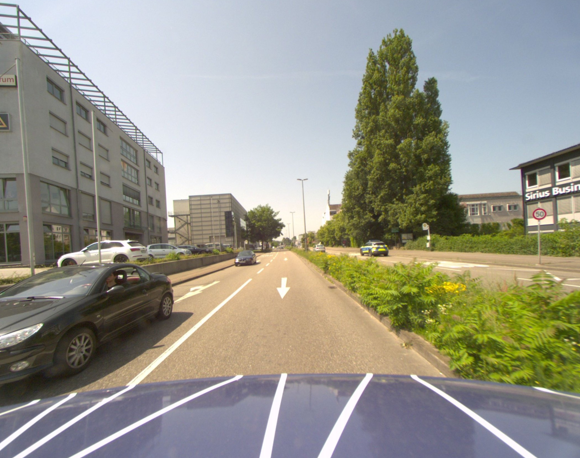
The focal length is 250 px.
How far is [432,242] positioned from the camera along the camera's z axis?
93.7 feet

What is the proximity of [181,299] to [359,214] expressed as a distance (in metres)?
34.6

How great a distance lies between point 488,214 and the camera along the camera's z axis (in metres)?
59.0

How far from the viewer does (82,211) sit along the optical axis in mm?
23455

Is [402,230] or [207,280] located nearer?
[207,280]

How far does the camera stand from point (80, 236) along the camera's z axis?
2244cm

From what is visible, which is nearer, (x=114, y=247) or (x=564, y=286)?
(x=564, y=286)

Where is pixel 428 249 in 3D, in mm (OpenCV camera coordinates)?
(15785, 2381, 29096)

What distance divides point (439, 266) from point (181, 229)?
2581 inches

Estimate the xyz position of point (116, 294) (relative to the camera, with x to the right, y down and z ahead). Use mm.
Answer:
(-3160, 1190, 4434)

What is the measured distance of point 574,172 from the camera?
87.7ft

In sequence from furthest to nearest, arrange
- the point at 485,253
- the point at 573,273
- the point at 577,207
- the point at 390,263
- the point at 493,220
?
the point at 493,220, the point at 577,207, the point at 485,253, the point at 390,263, the point at 573,273

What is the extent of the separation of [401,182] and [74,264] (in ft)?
125

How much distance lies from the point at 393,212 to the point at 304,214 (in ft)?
40.1

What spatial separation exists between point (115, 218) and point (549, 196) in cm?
4862

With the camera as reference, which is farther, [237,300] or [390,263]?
[390,263]

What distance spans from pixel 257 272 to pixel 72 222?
18.0 metres

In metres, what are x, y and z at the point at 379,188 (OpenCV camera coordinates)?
(13.21, -5.82, 38.28)

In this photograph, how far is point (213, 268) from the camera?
2101 cm

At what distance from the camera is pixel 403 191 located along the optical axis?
36648 mm

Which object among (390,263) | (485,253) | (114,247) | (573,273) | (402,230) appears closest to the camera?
(573,273)

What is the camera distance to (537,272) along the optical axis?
38.5 ft

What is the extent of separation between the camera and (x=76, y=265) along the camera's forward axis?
1366cm
